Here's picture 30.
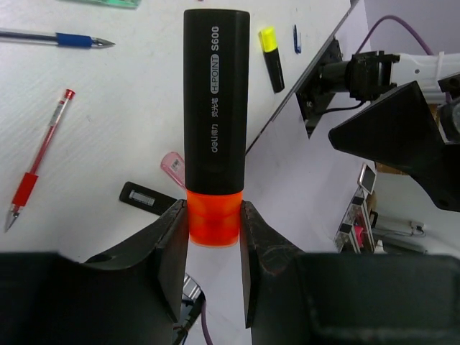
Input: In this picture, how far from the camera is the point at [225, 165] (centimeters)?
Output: Estimated at 12.2cm.
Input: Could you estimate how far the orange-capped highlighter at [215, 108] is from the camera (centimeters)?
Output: That's 11.2cm.
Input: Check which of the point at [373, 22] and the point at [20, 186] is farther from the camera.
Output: The point at [373, 22] is further away.
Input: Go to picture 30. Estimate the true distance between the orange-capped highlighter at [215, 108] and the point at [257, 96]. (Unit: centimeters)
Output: Estimated: 37.6cm.
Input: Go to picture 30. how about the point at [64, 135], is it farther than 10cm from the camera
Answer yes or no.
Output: yes
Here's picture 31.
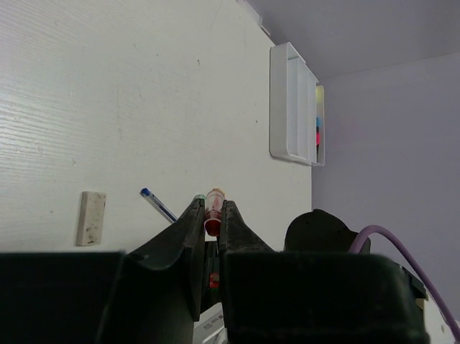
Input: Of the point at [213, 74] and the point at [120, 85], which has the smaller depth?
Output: That would be the point at [120, 85].
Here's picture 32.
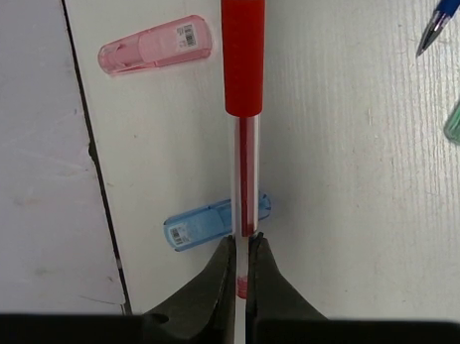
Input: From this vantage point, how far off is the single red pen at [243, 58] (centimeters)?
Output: Approximately 9.7cm.
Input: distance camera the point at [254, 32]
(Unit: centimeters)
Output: Roughly 9.3cm from the viewpoint.
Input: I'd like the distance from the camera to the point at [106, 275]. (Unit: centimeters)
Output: It's about 33.5cm away.
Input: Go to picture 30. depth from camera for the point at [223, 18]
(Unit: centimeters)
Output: Estimated at 9.9cm.
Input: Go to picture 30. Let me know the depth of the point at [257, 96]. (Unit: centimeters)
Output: 46.8cm, roughly.
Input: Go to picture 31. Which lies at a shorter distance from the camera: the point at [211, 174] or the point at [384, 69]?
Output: Closer: the point at [211, 174]
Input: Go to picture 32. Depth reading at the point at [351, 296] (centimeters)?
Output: About 27.4cm from the camera.
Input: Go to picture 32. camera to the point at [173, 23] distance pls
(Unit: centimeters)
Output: That's 27.1cm.
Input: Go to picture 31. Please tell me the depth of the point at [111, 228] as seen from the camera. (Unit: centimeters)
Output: Looks like 31.5cm.
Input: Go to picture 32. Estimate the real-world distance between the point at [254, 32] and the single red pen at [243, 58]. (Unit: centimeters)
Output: Around 0.7cm, point to point.
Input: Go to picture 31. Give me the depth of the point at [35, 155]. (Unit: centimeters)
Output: Looks like 25.2cm.
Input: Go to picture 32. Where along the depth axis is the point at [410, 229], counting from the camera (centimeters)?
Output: Looks like 25.3cm.
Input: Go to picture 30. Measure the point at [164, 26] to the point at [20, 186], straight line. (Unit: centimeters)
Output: I'd say 22.8cm.
